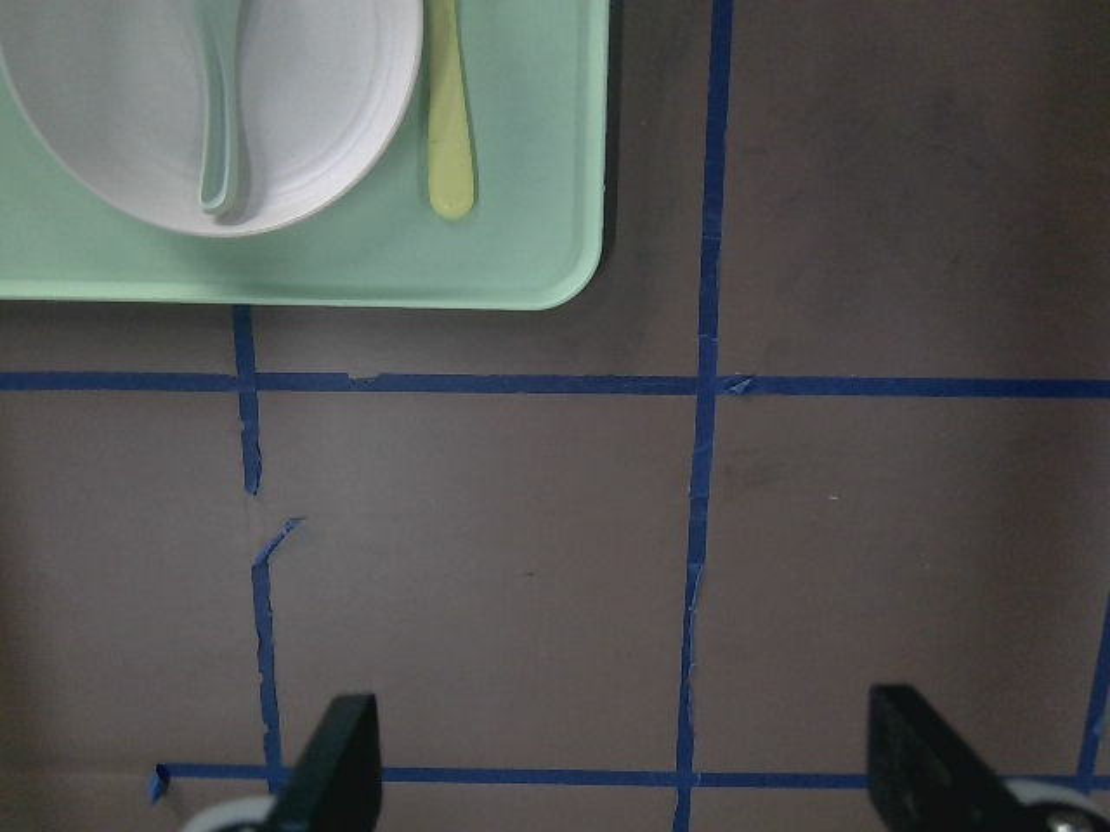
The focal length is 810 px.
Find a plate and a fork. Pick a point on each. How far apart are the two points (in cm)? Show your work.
Plate: at (328, 104), depth ≈ 39.0 cm
Fork: at (448, 104), depth ≈ 39.1 cm
Gap in the image plane ≈ 5.8 cm
Depth gap = 39.1 - 39.0 = 0.1 cm
Straight-line distance = √(gap in the image plane² + depth gap²) = √(5.8² + 0.1²) = 5.8 cm
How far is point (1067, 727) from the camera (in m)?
0.47
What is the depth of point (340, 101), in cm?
39.0
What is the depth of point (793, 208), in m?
0.41
